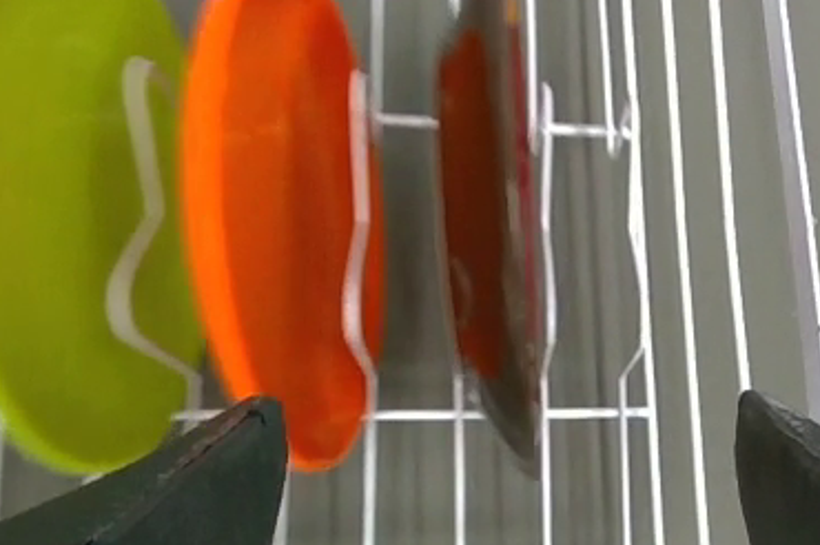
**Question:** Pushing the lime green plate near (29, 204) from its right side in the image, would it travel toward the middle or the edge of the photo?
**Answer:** the edge

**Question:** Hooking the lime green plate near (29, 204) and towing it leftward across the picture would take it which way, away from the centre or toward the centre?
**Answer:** away from the centre

